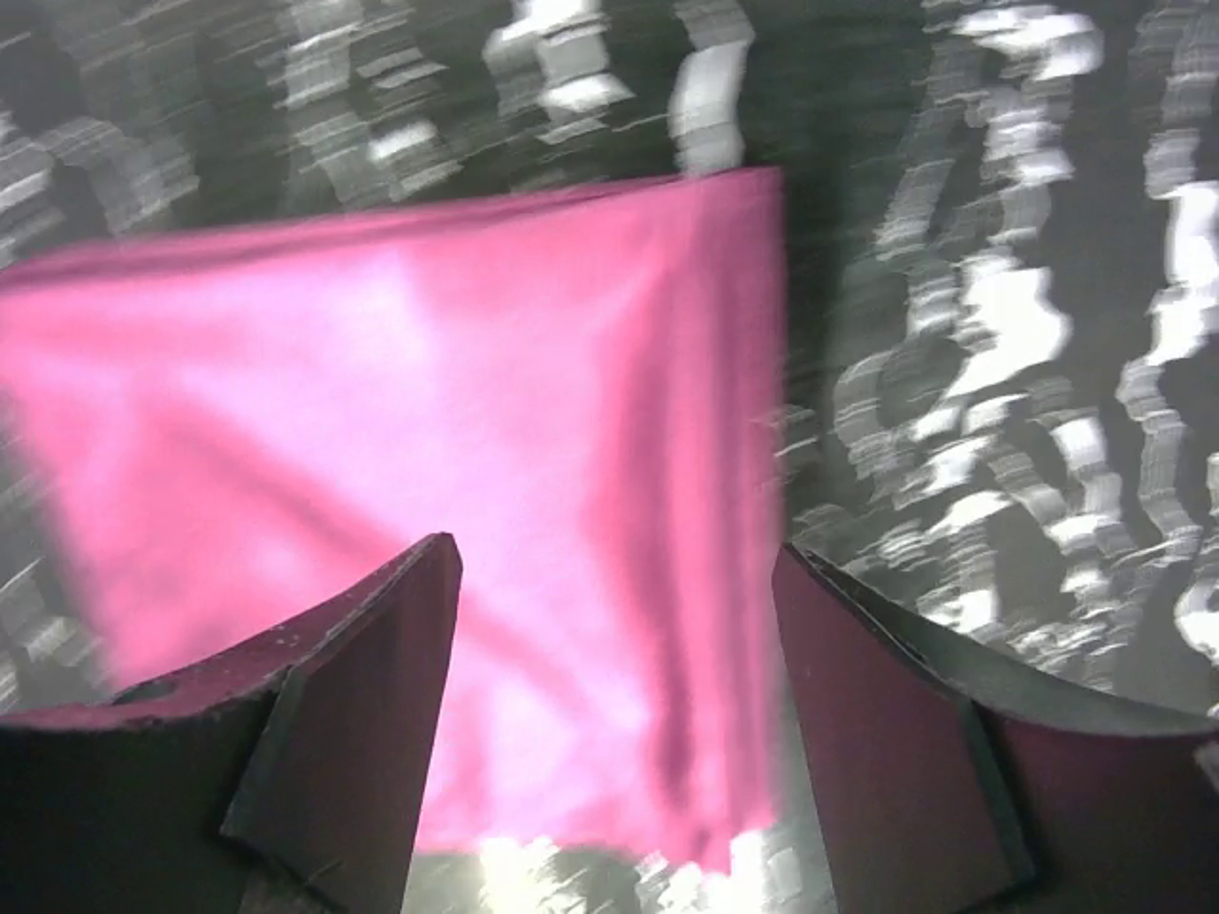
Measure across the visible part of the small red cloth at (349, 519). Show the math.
True span ≈ 26.9 cm
Opposite edges: (52, 519), (778, 519)
Span in the image = 778 − 52 = 726 px
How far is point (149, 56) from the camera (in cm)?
22.6
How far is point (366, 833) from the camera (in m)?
0.100
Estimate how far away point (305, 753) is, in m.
0.081
